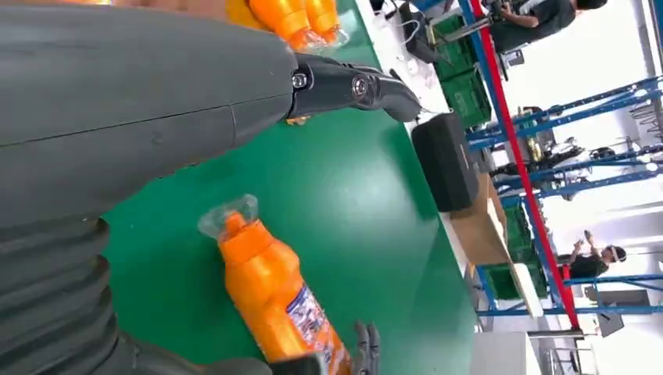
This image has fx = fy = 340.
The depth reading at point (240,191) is 40 cm.
